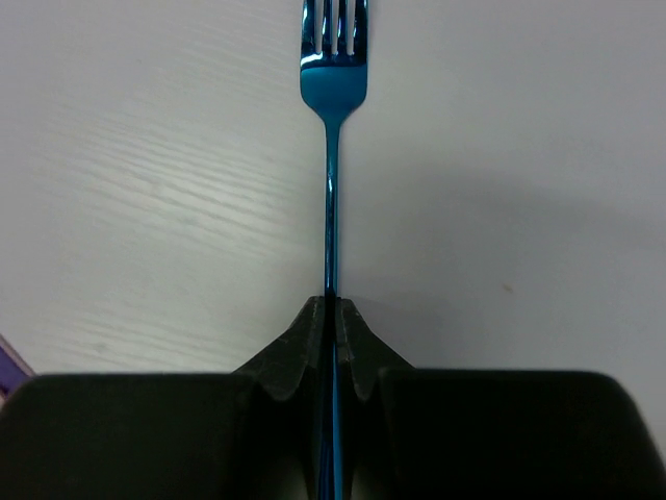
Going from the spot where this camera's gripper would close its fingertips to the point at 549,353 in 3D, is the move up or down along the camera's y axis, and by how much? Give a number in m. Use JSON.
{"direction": "down", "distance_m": 0.019}

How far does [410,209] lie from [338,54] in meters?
0.060

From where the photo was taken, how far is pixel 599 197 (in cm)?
15.1

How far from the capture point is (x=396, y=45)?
14.5cm

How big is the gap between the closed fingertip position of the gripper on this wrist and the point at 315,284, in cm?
0.9

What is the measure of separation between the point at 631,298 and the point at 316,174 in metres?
0.128

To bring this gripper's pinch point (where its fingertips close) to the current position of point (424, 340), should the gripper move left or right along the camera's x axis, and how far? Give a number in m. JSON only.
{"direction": "right", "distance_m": 0.035}

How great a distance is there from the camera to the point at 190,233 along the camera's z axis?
14.7 centimetres

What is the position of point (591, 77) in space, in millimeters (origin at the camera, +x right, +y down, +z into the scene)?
(96, -62, 148)

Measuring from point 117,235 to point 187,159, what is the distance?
0.037 m

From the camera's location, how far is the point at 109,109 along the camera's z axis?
143mm

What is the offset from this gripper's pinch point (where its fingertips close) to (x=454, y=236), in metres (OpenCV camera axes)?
(0.046, -0.025, 0.001)

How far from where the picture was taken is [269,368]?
0.082m

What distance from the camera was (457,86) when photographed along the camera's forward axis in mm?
147

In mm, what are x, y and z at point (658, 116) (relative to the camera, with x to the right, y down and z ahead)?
(122, -49, 150)

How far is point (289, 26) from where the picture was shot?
0.143 m

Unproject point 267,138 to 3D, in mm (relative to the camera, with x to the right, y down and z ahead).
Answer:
(-22, -39, 146)

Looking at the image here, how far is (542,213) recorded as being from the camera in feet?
0.495

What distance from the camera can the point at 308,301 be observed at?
0.138 metres

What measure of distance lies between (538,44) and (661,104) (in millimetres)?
51

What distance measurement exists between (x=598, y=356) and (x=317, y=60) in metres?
0.152

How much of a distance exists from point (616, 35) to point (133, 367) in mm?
214
